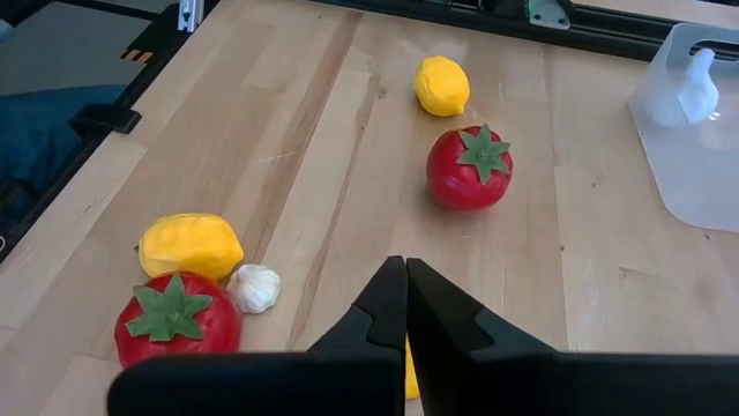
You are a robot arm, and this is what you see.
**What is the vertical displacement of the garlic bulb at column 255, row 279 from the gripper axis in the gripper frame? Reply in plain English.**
About 8.0 cm down.

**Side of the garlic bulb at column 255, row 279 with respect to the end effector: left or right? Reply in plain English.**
Left, that's it.

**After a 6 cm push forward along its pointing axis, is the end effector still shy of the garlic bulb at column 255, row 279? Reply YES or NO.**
YES

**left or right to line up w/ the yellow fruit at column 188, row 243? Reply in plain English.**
Left, that's it.

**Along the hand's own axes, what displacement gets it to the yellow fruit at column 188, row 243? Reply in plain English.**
Move 13.1 cm left, 5.2 cm down and 12.7 cm forward.

